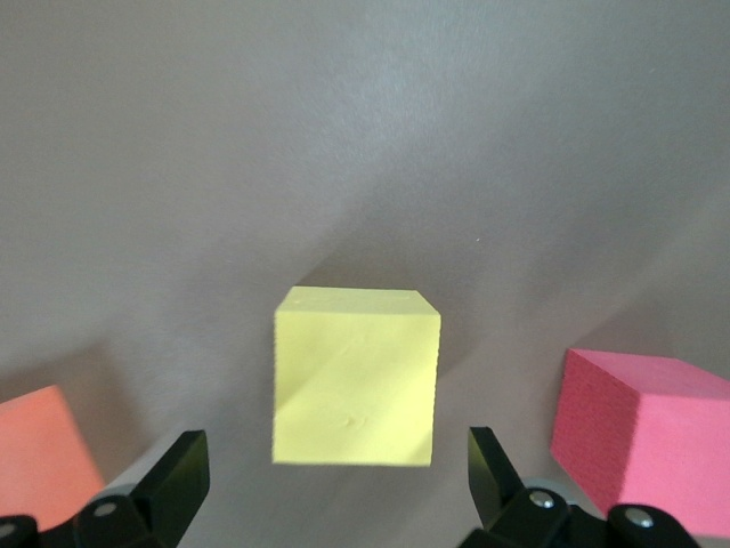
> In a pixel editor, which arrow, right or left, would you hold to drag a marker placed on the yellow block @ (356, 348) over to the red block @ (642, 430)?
right
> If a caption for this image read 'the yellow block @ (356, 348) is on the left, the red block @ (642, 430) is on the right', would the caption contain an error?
no
